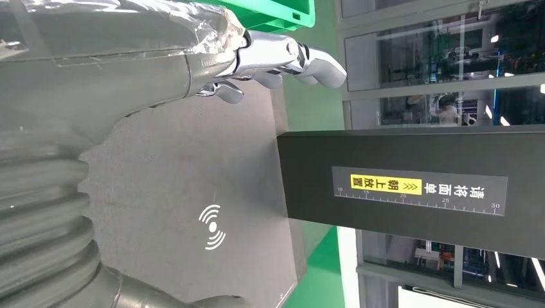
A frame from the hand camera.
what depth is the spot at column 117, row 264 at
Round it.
Around 23 cm.

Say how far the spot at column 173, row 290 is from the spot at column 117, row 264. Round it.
Around 8 cm.

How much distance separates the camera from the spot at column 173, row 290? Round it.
Around 29 cm.

